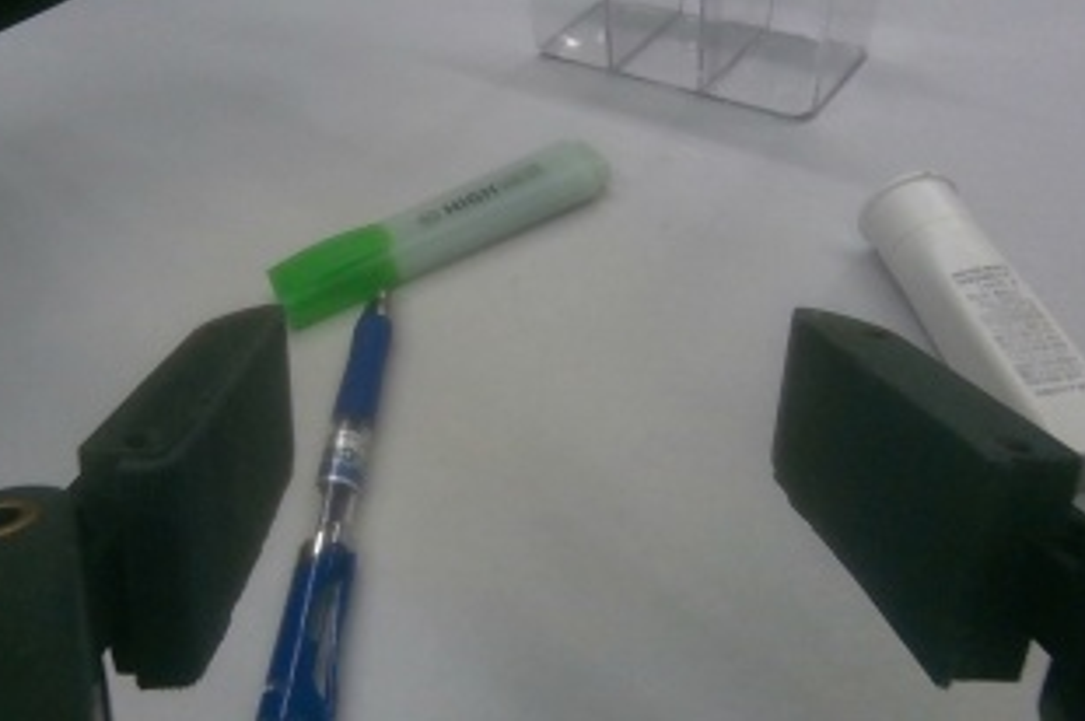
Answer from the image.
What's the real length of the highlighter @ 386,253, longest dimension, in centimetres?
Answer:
11.8 centimetres.
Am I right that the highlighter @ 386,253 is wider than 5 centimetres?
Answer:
No.
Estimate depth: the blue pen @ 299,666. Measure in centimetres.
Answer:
16.3 centimetres.
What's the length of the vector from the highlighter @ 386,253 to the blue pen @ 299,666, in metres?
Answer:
0.126 metres.
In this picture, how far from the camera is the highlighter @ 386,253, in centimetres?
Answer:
24.7 centimetres.
